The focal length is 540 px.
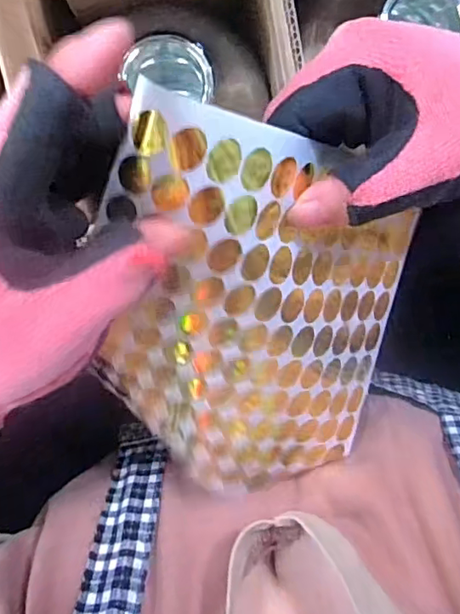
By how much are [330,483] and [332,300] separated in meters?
0.103

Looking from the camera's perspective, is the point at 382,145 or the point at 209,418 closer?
the point at 382,145

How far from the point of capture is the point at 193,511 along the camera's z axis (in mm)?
284

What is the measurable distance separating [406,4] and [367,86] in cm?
14.1

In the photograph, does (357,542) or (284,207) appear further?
(357,542)

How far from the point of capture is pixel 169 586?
25.6 cm

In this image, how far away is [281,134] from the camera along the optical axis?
17.5 cm

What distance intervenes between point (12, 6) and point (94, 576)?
0.282 meters

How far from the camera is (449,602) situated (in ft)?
0.718

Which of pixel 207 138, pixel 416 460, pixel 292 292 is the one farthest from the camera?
pixel 416 460

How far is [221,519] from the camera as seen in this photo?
0.284 metres

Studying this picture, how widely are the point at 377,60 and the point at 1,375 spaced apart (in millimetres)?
155

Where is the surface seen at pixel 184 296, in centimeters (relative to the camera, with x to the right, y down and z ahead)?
(-1.7, -0.4, 19.9)

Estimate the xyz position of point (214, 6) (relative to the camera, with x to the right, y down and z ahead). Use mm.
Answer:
(-10, -197, 339)

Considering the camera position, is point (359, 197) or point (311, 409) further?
point (311, 409)

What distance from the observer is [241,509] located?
0.945 ft

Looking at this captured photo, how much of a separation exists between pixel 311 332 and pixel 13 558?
0.195m

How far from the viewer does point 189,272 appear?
0.192m

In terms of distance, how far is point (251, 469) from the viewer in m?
0.265

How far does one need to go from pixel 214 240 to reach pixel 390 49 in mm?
86

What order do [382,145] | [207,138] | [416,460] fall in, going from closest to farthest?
[207,138] < [382,145] < [416,460]

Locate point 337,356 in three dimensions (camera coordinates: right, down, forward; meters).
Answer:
(0.049, 0.022, 0.250)

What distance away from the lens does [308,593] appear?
0.265 metres
